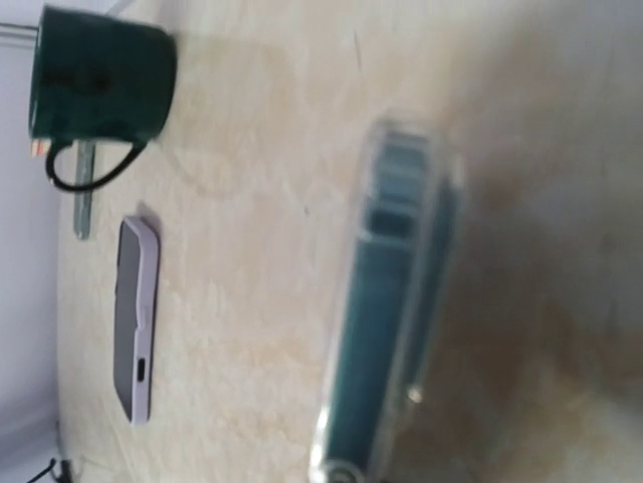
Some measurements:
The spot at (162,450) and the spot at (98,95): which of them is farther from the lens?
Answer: I'd go with the spot at (162,450).
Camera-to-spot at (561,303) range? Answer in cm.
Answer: 10.6 cm from the camera.
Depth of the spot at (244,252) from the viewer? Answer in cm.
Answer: That's 23.1 cm.
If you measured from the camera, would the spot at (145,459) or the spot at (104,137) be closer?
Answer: The closer one is the spot at (104,137).
